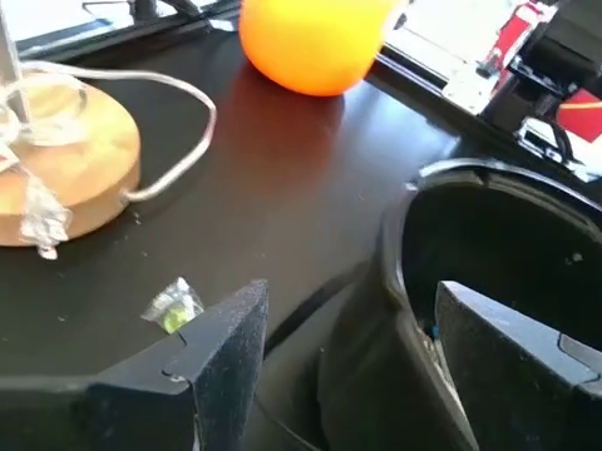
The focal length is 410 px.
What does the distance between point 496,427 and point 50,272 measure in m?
0.25

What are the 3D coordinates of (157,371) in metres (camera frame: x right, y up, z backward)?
(-0.022, -0.022, -0.061)

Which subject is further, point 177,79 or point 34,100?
point 177,79

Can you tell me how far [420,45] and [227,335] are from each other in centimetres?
65.4

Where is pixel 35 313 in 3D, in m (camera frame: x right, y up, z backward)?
(-0.147, -0.049, -0.222)

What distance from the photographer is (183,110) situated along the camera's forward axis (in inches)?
14.57

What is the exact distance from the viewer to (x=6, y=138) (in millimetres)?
222

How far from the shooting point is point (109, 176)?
10.13 inches

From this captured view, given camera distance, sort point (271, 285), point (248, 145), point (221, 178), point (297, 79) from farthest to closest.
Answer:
point (297, 79) > point (248, 145) > point (221, 178) > point (271, 285)

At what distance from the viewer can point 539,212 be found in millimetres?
236

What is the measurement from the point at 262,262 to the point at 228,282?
31mm

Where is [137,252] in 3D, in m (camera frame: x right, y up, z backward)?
(-0.107, -0.018, -0.266)

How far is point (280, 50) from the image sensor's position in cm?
40.3

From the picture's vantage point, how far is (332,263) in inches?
12.22

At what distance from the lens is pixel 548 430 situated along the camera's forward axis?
0.197 feet

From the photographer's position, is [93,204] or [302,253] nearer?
[93,204]

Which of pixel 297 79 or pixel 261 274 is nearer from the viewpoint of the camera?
pixel 261 274

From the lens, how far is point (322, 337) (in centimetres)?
26.7

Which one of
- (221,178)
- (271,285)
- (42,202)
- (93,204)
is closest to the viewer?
(42,202)

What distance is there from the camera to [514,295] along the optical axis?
0.27m

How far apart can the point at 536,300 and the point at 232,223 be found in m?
0.22

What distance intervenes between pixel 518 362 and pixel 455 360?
2.4 cm

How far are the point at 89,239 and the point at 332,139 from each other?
0.25 meters
